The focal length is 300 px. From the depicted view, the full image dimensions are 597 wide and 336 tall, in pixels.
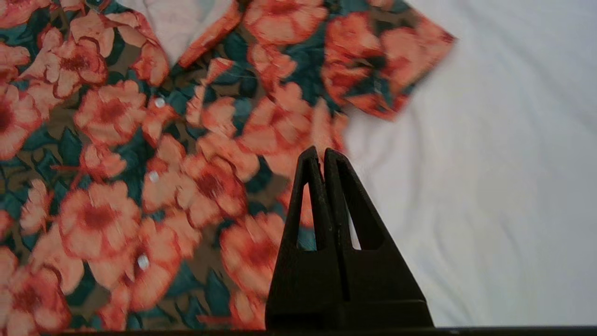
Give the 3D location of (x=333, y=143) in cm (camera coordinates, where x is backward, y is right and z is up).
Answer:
(-34.6, 3.8, 3.0)

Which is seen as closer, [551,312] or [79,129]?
[551,312]

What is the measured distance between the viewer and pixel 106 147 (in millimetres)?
395

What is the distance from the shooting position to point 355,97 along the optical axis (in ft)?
1.104

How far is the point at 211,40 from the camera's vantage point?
391mm

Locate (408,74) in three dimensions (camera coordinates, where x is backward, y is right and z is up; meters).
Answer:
(-0.360, 0.129, 0.113)

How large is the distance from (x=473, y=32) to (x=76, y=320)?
590 millimetres

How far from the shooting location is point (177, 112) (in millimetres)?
387

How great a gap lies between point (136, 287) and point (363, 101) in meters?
0.342

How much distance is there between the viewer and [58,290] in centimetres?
35.9

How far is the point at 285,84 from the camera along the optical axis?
1.257 feet

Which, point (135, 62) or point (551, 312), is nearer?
point (551, 312)

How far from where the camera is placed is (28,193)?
0.390 m

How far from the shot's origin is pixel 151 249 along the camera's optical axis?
1.191ft

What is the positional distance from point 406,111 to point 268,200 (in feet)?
0.637

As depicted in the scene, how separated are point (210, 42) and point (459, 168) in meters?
0.344

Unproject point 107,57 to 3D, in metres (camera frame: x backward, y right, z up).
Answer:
(-0.416, -0.270, 0.156)

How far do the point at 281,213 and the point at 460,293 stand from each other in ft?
0.687

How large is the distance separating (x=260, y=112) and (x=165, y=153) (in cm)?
12.9

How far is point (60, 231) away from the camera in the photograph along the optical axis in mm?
372
